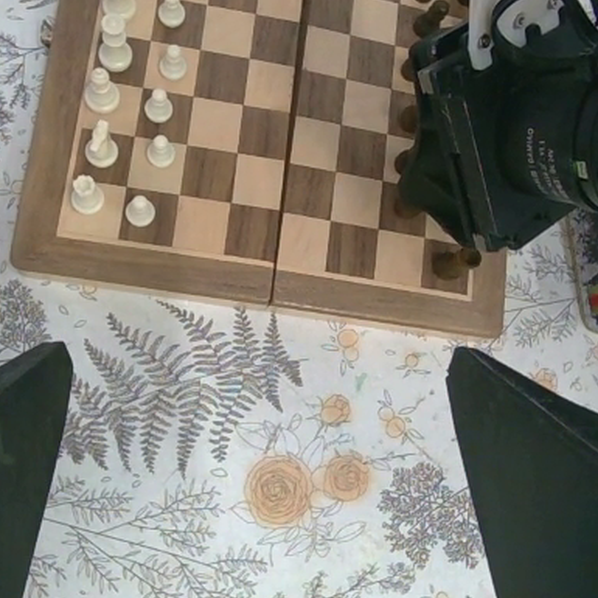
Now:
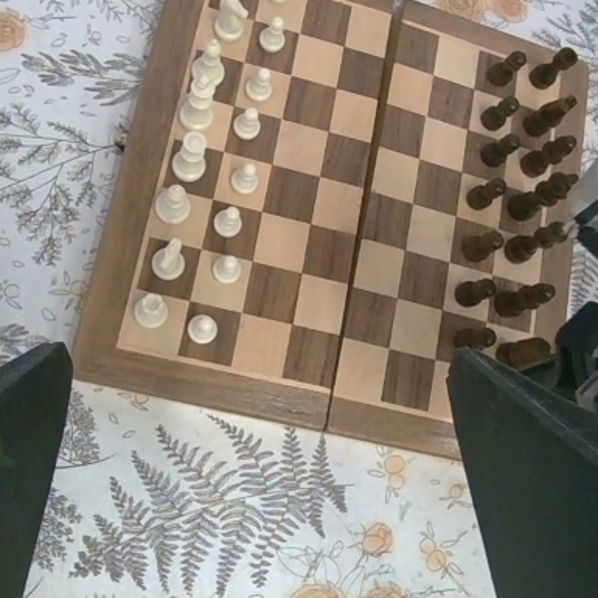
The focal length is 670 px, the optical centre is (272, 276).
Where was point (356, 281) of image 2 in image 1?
[293, 158]
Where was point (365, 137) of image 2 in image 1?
[294, 17]
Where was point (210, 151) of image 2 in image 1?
[136, 40]
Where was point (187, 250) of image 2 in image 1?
[119, 137]
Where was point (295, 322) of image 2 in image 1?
[234, 200]
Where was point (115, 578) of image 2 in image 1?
[77, 460]
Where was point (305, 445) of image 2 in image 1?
[256, 324]
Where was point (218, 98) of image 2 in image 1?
out of view
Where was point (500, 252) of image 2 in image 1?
hidden
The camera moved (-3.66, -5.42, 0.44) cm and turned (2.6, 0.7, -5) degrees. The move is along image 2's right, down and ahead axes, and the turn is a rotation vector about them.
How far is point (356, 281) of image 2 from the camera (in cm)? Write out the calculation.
Same point in image 1: (293, 158)
Lens distortion: small
With the camera's turn undone = (293, 158) rotated by (-2.6, -0.7, 5) degrees = (294, 191)
Parallax in y = 191 - 281 = -90 px
Pixels from centre = 191 - 276 = -85 px
Depth = (focal length * move down - pixels from centre * move ahead) / parallax = (670 * (-5.42) - (-85) * 0.44) / (-90) = (-3631.4 - (-37.4)) / (-90) = -3594 / (-90) = 39.9 cm
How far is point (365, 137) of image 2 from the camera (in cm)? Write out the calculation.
Same point in image 1: (294, 17)
Lens distortion: small
With the camera's turn undone = (294, 17) rotated by (-2.6, -0.7, 5) degrees = (306, 54)
Parallax in y = 54 - 137 = -83 px
Pixels from centre = 54 - 276 = -222 px
Depth = (focal length * move down - pixels from centre * move ahead) / parallax = (670 * (-5.42) - (-222) * 0.44) / (-83) = (-3631.4 - (-97.68)) / (-83) = -3533.72 / (-83) = 42.6 cm
